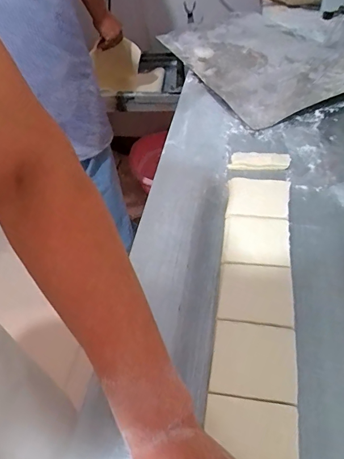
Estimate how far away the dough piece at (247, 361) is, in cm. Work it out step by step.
Opposite edges: (211, 362), (296, 361)
Physical size ≈ 8.6 cm
Apparent size = √((296 − 211)² + (362 − 361)²) = 85 px
Focal length ≈ 360 px
Depth = focal length × physical size ÷ apparent size = 360 × 8.6 ÷ 85 = 36.4 cm
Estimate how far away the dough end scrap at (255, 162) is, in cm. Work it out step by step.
Opposite edges: (229, 160), (290, 160)
Physical size ≈ 9.5 cm
Apparent size = 290 − 229 = 61 px
Depth = focal length × physical size ÷ apparent size = 360 × 9.5 ÷ 61 = 56.1 cm
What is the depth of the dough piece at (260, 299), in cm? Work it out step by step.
Opposite edges: (219, 295), (292, 295)
Physical size ≈ 8.5 cm
Apparent size = 292 − 219 = 73 px
Depth = focal length × physical size ÷ apparent size = 360 × 8.5 ÷ 73 = 41.9 cm
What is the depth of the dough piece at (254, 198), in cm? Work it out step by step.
Opposite edges: (228, 196), (289, 199)
Physical size ≈ 8.6 cm
Apparent size = √((289 − 228)² + (199 − 196)²) = 61 px
Depth = focal length × physical size ÷ apparent size = 360 × 8.6 ÷ 61 = 50.8 cm
